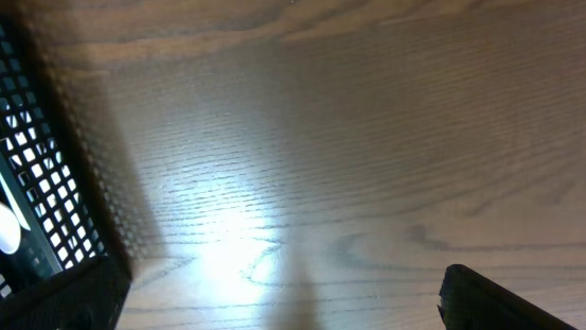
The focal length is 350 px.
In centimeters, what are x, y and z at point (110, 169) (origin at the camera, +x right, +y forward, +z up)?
(-16.1, 29.5, -0.4)

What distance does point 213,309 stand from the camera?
35.2cm

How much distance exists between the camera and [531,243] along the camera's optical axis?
0.338 meters

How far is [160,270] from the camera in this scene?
33.3 centimetres

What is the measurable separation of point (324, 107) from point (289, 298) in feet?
0.646

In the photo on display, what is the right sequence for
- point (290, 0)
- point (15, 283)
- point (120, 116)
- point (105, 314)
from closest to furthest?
point (105, 314) < point (290, 0) < point (120, 116) < point (15, 283)

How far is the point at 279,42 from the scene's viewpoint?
265 millimetres

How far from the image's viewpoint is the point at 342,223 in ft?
1.059

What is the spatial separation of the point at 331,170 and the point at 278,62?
0.102 meters

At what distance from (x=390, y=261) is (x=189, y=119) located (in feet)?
0.759

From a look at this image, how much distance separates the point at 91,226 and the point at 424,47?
312mm

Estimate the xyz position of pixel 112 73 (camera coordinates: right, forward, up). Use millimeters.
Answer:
(-145, 267, 73)

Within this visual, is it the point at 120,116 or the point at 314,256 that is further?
the point at 314,256

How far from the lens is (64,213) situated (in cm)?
25.2

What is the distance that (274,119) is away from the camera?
0.286 metres

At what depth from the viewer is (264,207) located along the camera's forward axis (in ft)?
1.029

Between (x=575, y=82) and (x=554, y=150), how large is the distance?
58mm

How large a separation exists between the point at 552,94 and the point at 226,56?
10.53 inches

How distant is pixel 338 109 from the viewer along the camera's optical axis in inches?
11.25

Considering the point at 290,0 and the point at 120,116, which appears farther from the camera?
the point at 120,116

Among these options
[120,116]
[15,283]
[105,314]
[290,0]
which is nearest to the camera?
[105,314]

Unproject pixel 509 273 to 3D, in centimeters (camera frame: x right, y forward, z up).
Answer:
(21.4, 35.0, -10.7)

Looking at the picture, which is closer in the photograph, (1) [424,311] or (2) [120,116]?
(2) [120,116]
